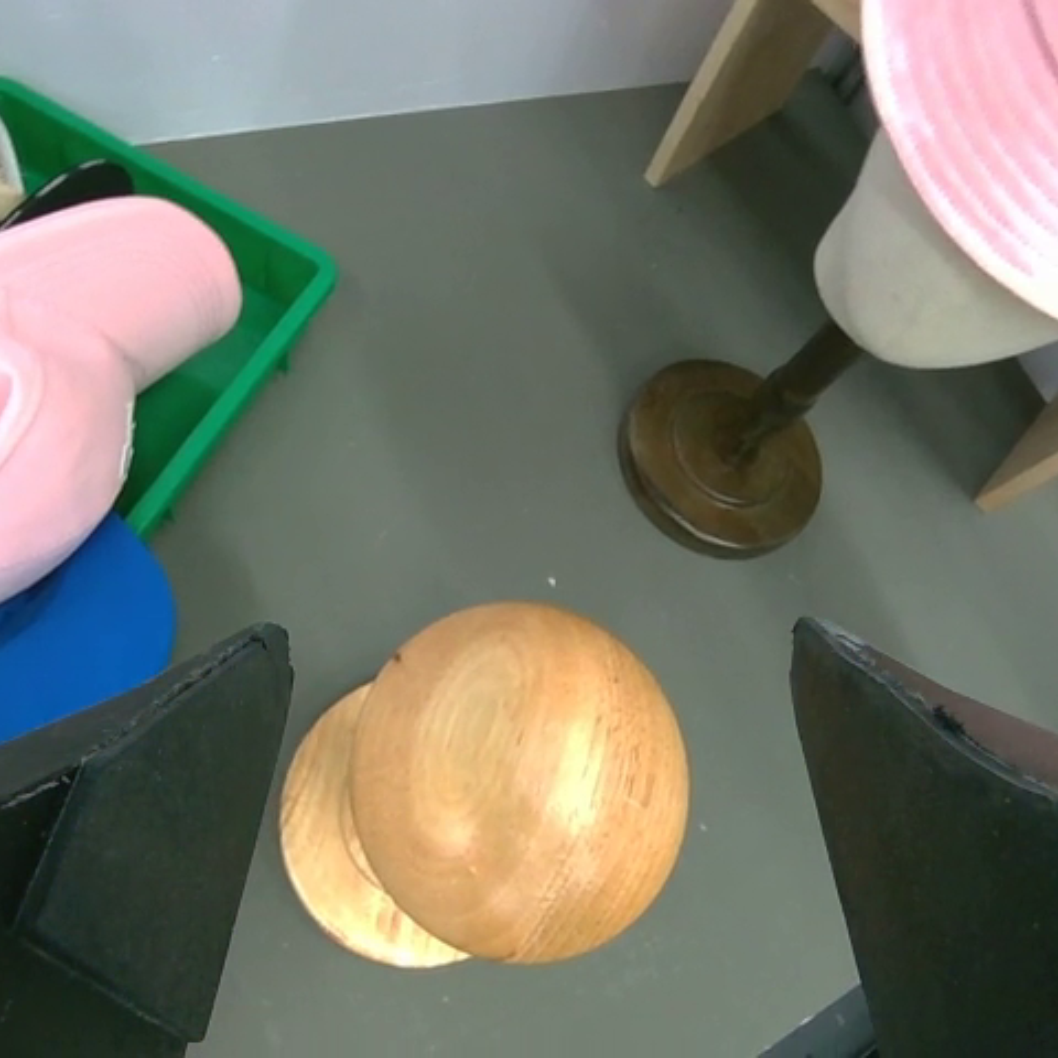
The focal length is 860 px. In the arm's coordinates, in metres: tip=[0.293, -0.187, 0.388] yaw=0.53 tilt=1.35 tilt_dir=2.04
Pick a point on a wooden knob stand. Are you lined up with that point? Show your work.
Wooden knob stand: at (483, 805)
Going straight down, the gripper lands at: (416, 785)
Error right in the picture ≈ 0.021 m
Error up in the picture ≈ -0.005 m
Picture right, in the arm's axes = (cos(yaw), sin(yaw)) = (cos(0.53), sin(0.53)) = (0.863, 0.506)
Picture up, in the arm's axes = (-sin(yaw), cos(yaw)) = (-0.506, 0.863)
Move = error right × picture right + error up × picture up = 0.021 × (0.863, 0.506) + (-0.005) × (-0.506, 0.863) = (0.021, 0.006) m
Target = tip + move = (0.293, -0.187) + (0.021, 0.006) = (0.314, -0.181) m
Distance to move = √(0.021² + 0.006²) = 0.022 m
Lined up (within 0.02 m)? 0.022 ≥ 0.02, so no
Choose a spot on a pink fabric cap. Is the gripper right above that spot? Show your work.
Pink fabric cap: at (1056, 126)
Going straight down, the gripper lands at: (416, 785)
Error right in the picture ≈ 0.178 m
Error up in the picture ≈ 0.196 m
Picture right, in the arm's axes = (cos(yaw), sin(yaw)) = (cos(0.53), sin(0.53)) = (0.863, 0.506)
Picture up, in the arm's axes = (-sin(yaw), cos(yaw)) = (-0.506, 0.863)
Move = error right × picture right + error up × picture up = 0.178 × (0.863, 0.506) + 0.196 × (-0.506, 0.863) = (0.054, 0.259) m
Target = tip + move = (0.293, -0.187) + (0.054, 0.259) = (0.347, 0.072) m
Distance to move = √(0.054² + 0.259²) = 0.265 m
Lined up (within 0.02 m)? 0.265 ≥ 0.02, so no
